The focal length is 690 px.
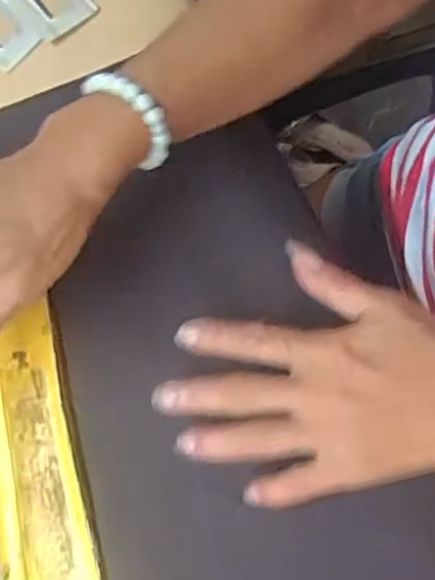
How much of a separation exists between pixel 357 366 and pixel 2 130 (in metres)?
0.262

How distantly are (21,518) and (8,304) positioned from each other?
0.360 ft

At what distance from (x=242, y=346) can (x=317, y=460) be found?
62mm

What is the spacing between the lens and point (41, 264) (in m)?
0.311

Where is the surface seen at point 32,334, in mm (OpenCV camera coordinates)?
(-96, 22, 371)

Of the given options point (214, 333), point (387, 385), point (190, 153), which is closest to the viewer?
point (387, 385)

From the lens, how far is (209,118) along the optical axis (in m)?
0.356

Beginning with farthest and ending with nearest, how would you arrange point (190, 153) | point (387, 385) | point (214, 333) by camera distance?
point (190, 153)
point (214, 333)
point (387, 385)

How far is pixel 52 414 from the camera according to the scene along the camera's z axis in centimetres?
36.1

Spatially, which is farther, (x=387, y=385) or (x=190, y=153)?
(x=190, y=153)

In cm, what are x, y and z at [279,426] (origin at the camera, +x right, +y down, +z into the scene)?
(2.9, 6.1, 31.6)

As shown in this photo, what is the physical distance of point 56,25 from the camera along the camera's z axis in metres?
0.426

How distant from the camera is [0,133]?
0.423 metres

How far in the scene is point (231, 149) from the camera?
1.254 feet

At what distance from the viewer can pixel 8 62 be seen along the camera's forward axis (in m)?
0.427

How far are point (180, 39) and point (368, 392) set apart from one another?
185 mm

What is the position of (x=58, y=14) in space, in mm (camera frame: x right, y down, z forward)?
(-99, -173, 427)

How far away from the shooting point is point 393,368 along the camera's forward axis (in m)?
0.296

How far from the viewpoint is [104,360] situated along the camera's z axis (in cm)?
38.2

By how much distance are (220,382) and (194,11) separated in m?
0.183

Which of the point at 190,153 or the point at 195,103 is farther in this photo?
the point at 190,153

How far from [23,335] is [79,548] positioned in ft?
0.360

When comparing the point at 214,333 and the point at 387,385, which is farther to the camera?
the point at 214,333
